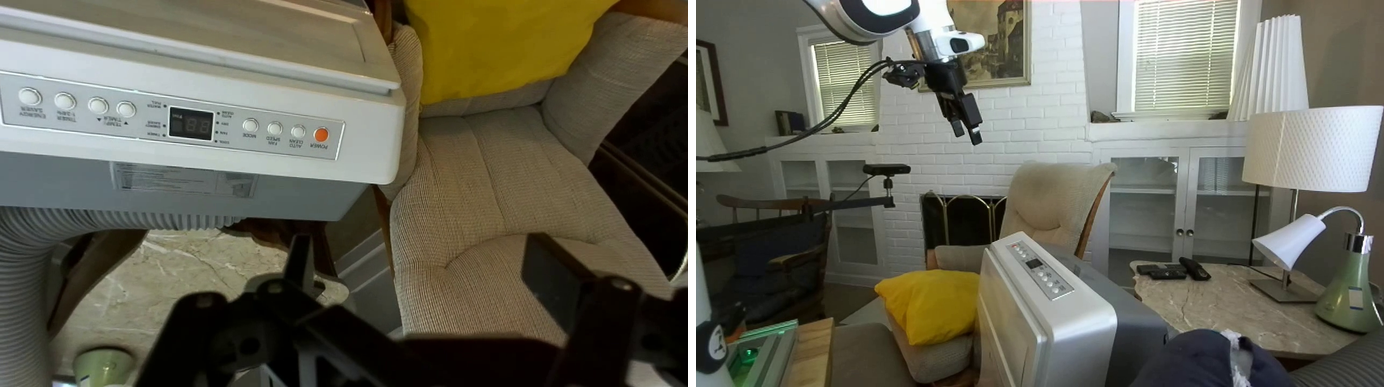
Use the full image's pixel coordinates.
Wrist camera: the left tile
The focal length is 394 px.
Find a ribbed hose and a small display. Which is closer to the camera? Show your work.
Ribbed hose: at (21, 300), depth: about 76.6 cm
Small display: at (191, 124), depth: about 39.5 cm
Compare the depths: 39.5 < 76.6
Closer: small display
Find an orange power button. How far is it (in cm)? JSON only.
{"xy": [321, 134], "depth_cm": 44.2}
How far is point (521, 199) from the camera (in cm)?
88.3
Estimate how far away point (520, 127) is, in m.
1.00
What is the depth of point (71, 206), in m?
0.47
